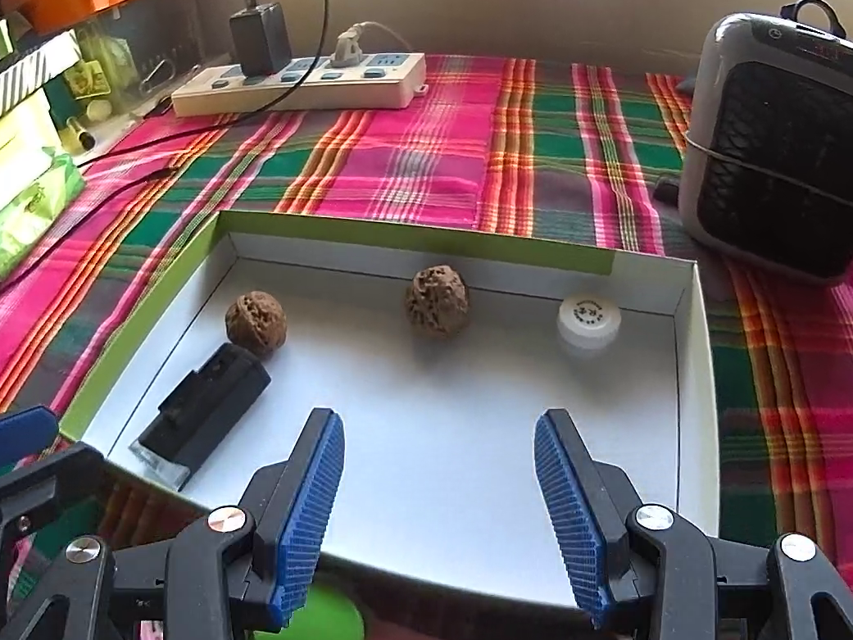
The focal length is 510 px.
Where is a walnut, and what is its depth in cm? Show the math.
Position in the image: (436, 294)
Edge pixels: (437, 266), (437, 335)
Span in the image = 335 - 266 = 69 px
Physical span ≈ 2.9 cm
Depth = focal length · physical span / span in the image = 510 · 2.9 / 69 = 21.4 cm
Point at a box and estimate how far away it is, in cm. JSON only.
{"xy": [440, 501], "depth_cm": 17.4}
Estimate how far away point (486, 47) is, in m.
0.535
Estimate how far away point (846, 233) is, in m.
0.190
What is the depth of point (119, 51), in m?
0.456
